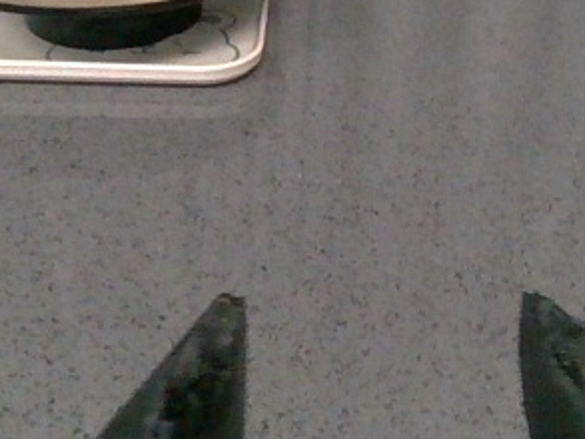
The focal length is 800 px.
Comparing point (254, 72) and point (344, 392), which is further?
point (254, 72)

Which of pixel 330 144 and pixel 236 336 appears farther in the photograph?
pixel 330 144

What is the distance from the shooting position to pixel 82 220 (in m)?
0.337

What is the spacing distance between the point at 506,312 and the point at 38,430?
0.544 feet

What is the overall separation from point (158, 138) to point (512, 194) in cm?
17.1

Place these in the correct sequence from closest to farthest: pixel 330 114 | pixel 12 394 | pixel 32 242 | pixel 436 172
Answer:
pixel 12 394 → pixel 32 242 → pixel 436 172 → pixel 330 114

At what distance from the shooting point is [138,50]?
1.533ft

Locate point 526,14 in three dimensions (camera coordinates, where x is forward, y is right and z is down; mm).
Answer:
(536, 161, -141)

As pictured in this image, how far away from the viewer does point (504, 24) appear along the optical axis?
1.698 feet

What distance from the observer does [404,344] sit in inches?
11.18

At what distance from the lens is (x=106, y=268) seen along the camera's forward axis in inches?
12.35

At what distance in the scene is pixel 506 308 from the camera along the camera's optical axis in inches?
11.77

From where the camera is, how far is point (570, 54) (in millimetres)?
480

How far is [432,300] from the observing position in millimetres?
302

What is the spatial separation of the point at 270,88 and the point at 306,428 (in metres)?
0.230

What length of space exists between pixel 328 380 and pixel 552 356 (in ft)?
0.618

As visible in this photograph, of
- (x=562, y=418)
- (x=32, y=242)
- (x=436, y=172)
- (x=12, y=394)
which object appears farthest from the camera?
(x=436, y=172)

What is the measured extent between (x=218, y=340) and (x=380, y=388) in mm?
186

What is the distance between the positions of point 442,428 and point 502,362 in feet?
0.124

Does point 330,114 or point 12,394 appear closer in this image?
point 12,394

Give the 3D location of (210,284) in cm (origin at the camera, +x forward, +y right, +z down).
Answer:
(30.7, -3.1, 2.4)

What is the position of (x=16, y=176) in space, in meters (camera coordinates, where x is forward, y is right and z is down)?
(0.363, -0.125, -0.020)

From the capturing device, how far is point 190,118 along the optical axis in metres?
0.409
